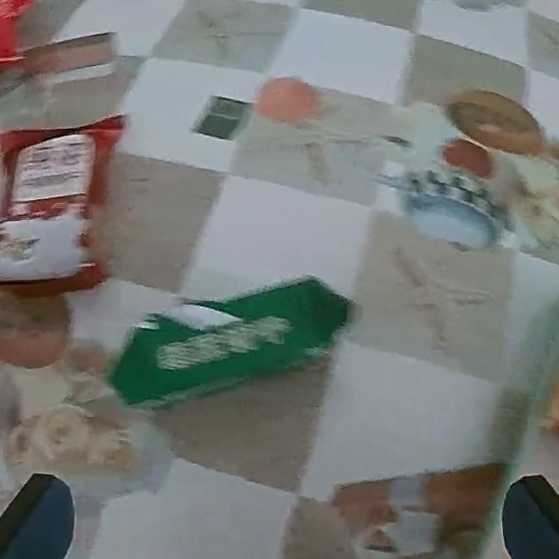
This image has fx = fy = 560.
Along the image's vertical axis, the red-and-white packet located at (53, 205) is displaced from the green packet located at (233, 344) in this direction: up.
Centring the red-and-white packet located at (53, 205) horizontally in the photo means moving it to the right.
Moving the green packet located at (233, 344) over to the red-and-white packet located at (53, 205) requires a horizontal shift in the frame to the left.
